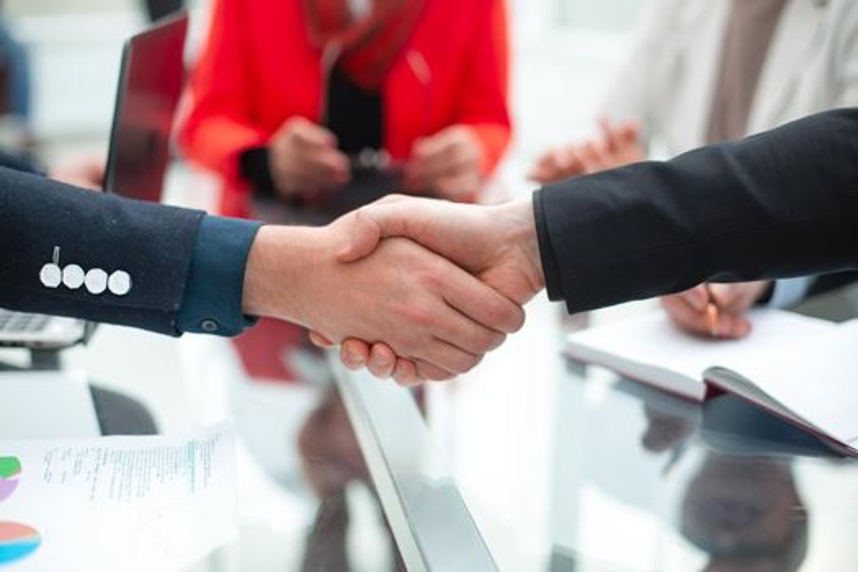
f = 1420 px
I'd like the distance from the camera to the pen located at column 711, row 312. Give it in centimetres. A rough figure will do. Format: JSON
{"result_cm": 143}
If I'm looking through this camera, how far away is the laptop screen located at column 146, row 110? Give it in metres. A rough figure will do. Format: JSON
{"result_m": 1.54}
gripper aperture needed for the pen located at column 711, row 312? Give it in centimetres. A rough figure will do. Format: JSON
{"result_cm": 1}
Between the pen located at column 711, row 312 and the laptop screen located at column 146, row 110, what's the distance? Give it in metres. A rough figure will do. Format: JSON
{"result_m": 0.64}
